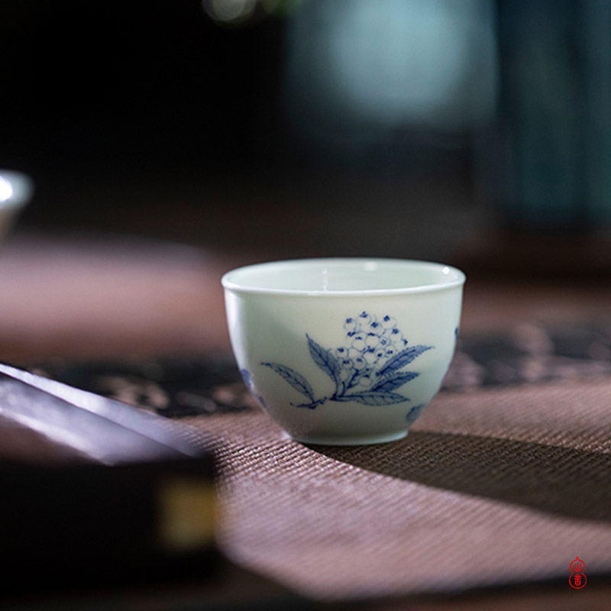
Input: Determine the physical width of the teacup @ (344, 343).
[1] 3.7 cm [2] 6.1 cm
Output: 2
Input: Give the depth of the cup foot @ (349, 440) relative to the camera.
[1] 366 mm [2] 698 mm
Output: 1
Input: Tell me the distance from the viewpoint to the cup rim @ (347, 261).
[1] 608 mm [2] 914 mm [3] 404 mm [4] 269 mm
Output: 3
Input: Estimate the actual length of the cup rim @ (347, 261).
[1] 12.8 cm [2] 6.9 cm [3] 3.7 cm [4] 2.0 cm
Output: 2
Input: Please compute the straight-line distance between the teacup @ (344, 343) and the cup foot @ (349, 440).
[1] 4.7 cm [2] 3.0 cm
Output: 2
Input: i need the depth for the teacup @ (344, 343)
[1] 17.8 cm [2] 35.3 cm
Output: 2
